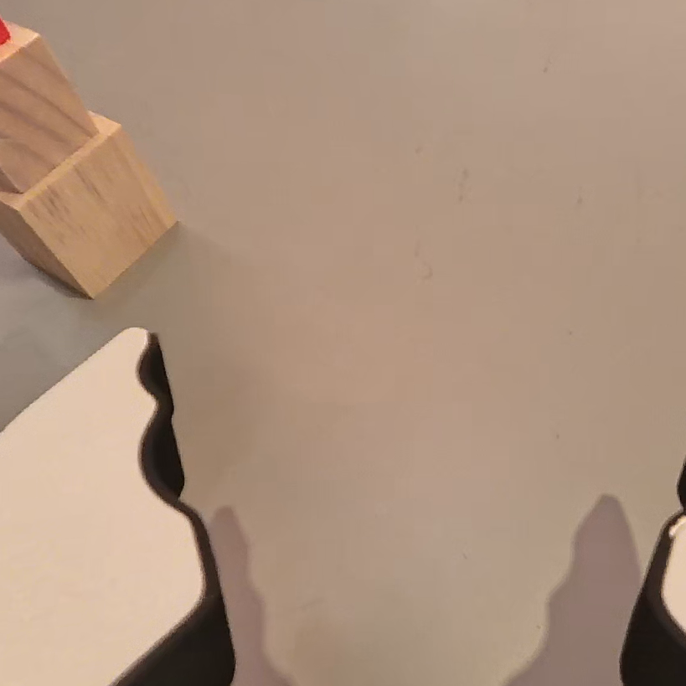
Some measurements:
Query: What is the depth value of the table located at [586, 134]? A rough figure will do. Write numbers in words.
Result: twenty-nine centimetres
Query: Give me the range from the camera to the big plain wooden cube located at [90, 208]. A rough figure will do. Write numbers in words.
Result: twenty-eight centimetres
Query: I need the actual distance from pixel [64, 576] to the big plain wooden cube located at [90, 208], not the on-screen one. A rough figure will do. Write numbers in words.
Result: twenty-two centimetres
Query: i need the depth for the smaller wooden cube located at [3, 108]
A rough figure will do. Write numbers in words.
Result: twenty-four centimetres
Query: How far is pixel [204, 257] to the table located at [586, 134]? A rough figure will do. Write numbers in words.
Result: seventeen centimetres
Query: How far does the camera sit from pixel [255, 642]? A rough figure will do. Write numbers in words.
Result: twenty centimetres
